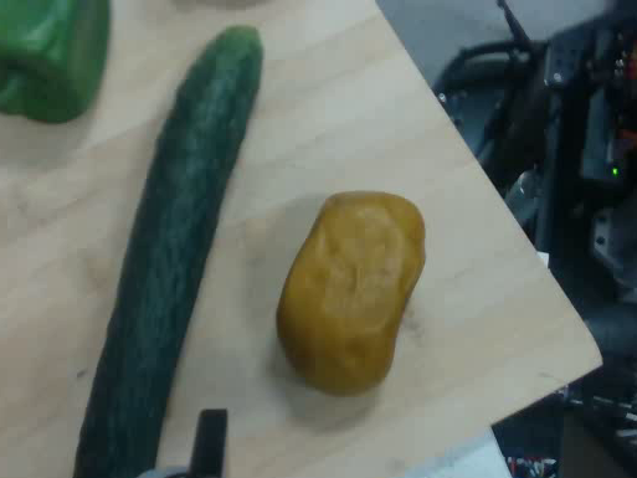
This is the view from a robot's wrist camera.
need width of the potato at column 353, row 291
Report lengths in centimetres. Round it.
I'd put it at 5 centimetres.
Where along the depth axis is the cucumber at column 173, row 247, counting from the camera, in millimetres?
The camera is 324 millimetres from the cucumber at column 173, row 247.
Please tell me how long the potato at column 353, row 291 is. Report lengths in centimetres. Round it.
Maybe 9 centimetres.
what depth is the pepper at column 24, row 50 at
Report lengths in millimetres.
Roughly 329 millimetres from the viewpoint.
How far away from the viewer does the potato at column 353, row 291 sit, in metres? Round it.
Around 0.31 metres.
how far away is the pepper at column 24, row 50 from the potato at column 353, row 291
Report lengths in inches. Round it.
I get 7 inches.
